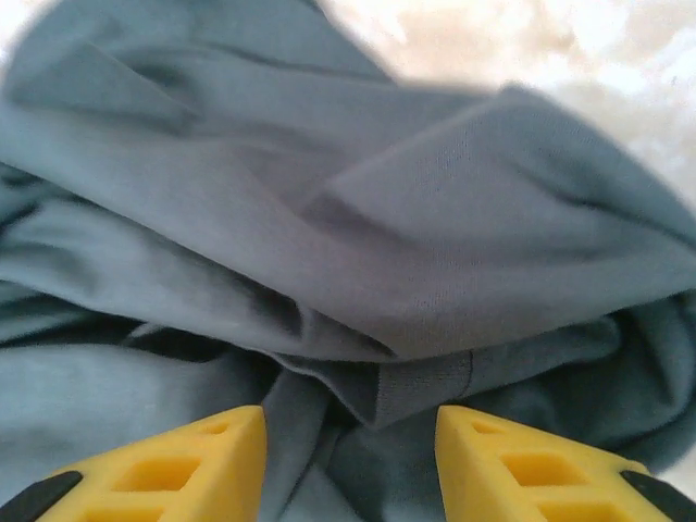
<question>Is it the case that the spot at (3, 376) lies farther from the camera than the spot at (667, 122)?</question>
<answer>no</answer>
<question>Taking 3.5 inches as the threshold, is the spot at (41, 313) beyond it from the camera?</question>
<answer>yes</answer>
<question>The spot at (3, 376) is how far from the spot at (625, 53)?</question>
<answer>11.6 inches</answer>
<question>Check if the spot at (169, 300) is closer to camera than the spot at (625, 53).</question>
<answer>yes</answer>
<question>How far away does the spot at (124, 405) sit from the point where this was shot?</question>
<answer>4.9 inches</answer>
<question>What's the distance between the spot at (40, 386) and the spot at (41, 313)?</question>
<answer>1.3 inches</answer>
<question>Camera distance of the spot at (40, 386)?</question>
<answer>5.2 inches</answer>
